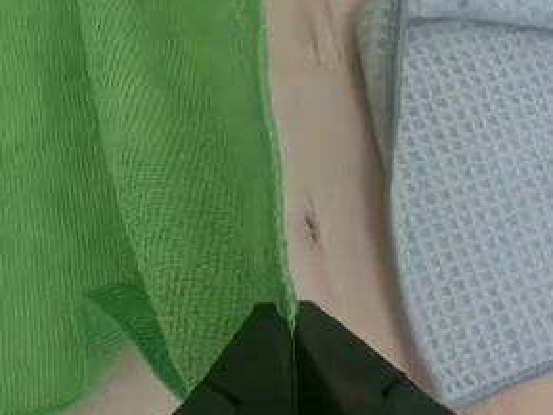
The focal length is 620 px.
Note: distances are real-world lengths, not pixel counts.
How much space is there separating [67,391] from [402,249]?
14.9 centimetres

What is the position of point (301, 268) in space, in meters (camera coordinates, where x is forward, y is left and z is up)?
(0.259, -0.010, -0.025)

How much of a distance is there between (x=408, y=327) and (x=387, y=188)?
6.1cm

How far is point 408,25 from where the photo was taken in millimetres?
285

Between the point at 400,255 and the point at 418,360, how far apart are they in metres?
0.046

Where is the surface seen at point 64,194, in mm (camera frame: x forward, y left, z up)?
(230, 82, 5)

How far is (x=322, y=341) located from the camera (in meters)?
0.088

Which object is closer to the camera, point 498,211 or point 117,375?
point 117,375

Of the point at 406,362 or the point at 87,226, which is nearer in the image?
the point at 87,226

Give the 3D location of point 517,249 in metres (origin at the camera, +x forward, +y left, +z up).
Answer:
(0.293, -0.108, -0.019)

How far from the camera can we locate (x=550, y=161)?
0.997ft

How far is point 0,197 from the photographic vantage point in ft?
0.730

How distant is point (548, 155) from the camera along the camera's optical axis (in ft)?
0.998

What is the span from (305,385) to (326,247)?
18.2cm

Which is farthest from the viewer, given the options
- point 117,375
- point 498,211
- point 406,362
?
point 498,211

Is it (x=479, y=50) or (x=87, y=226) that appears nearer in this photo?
(x=87, y=226)

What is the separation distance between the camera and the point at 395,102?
0.867ft

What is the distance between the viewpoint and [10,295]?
0.719ft

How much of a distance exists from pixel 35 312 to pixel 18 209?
39mm

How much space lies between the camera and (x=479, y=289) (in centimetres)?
28.3

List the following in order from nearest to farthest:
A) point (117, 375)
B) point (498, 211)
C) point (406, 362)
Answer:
point (117, 375) → point (406, 362) → point (498, 211)

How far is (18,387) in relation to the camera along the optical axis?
8.51 inches

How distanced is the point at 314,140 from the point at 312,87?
0.023 m
